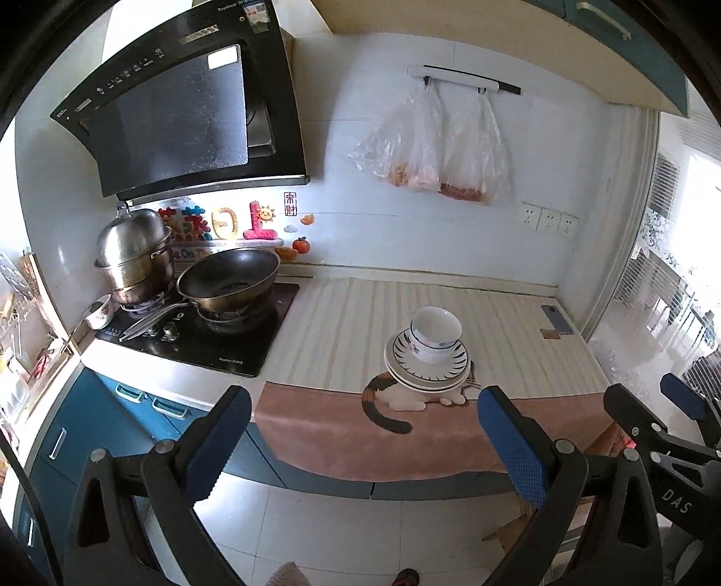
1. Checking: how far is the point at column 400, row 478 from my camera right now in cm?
~60.5cm
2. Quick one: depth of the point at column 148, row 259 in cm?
~64.4cm
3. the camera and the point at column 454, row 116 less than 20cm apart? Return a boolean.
false
